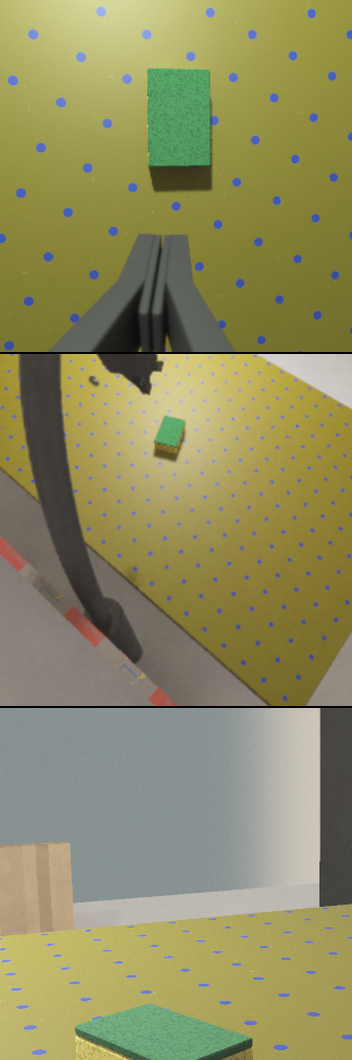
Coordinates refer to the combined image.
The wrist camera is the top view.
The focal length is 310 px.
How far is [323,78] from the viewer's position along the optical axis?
0.371 m

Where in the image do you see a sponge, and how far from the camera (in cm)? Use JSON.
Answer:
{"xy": [178, 117], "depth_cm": 32.4}

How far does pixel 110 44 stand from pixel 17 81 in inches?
4.16

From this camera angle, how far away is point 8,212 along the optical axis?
1.114 ft

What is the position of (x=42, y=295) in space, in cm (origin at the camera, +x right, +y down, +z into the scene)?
(-14.8, 13.2, 34.6)

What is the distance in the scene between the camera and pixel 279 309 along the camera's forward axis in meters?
0.374

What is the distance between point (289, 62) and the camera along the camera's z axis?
366 mm

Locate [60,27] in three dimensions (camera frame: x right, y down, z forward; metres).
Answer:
(-0.123, -0.158, 0.340)

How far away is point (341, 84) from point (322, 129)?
57 mm

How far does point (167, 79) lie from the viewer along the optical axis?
0.322m

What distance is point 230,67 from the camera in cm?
36.0

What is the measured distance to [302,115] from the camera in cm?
37.0

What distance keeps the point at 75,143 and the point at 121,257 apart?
0.449 feet

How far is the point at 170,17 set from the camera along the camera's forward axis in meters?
0.351

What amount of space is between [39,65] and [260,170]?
270 mm
